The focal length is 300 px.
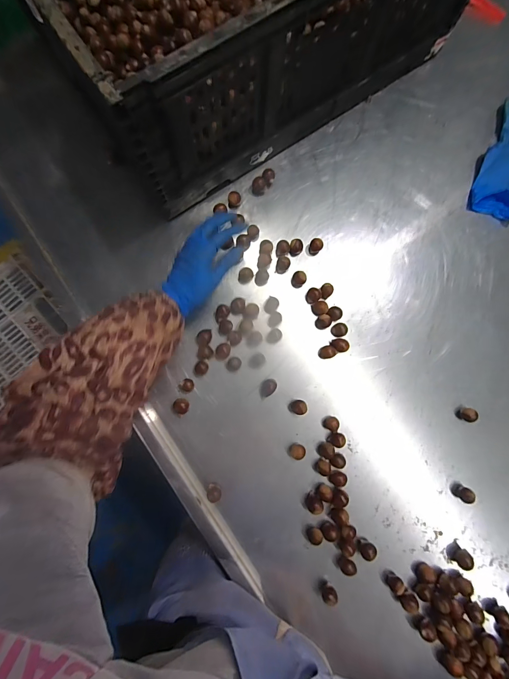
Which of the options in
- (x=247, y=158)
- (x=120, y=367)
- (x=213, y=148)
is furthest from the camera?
(x=247, y=158)

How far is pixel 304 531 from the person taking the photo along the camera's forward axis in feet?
1.49

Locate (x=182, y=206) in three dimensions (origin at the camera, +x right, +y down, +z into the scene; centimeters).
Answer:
(-11.9, -21.9, 49.5)

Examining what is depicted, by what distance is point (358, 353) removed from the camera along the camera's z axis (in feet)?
1.56

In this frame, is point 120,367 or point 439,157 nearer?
point 120,367

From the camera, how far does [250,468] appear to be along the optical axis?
456mm

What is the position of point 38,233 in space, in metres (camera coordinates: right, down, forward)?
(-0.344, -0.169, 0.478)

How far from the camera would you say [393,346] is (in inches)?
19.09

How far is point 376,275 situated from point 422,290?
79 mm

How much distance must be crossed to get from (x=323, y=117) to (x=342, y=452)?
552 mm

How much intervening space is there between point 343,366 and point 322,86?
1.410 ft

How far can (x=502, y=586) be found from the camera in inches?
17.90

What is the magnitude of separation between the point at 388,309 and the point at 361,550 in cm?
35.8

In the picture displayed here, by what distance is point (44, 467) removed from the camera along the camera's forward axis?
0.844 ft

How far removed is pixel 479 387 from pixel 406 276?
20.9cm

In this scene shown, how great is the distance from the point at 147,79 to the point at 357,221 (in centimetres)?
36.1

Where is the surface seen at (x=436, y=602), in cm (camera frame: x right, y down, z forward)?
(25.4, 36.7, 43.6)

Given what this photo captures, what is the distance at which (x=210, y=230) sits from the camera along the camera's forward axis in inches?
16.30

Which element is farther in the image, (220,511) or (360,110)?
(360,110)

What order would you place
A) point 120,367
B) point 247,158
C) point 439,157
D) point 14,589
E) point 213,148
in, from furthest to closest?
point 439,157, point 247,158, point 213,148, point 120,367, point 14,589

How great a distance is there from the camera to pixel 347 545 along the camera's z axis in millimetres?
437

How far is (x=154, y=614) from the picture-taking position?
380 millimetres

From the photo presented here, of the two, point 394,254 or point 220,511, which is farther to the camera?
point 394,254
